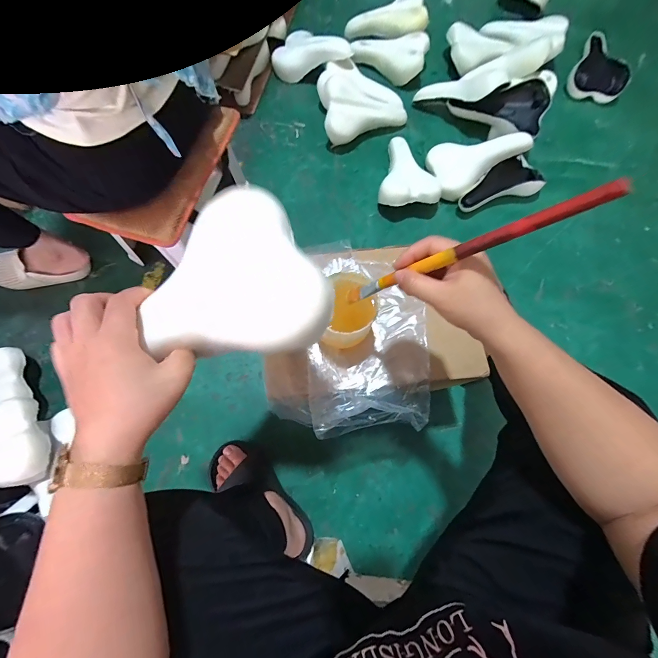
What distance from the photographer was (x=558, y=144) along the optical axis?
3.075 feet

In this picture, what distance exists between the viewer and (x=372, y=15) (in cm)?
98.8

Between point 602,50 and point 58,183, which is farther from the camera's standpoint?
point 602,50

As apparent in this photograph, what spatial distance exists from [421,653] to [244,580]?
0.180 metres

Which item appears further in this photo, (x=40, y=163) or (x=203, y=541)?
(x=40, y=163)

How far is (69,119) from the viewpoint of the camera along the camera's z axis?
0.424 meters

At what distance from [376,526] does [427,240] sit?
605mm

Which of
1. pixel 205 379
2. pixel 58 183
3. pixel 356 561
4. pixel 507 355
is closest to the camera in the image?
pixel 507 355

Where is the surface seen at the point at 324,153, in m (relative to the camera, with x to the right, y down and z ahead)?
(-0.013, -0.507, 0.920)

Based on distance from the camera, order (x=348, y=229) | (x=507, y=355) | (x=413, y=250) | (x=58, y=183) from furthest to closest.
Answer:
(x=348, y=229)
(x=58, y=183)
(x=413, y=250)
(x=507, y=355)

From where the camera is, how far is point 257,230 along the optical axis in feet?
0.976

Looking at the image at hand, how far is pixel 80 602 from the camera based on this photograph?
0.199 metres

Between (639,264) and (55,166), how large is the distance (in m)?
1.316

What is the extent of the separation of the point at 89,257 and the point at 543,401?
937mm

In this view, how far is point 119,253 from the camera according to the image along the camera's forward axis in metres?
0.769

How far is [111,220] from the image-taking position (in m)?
0.593

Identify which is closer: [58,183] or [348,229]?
[58,183]

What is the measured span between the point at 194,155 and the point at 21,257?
472 mm

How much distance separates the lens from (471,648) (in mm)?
205

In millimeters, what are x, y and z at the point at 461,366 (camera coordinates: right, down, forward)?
(209, 60, 505)

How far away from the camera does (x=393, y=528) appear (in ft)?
2.179

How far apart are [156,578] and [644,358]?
107.4 centimetres

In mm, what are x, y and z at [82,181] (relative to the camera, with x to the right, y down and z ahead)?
(-402, -240, 519)
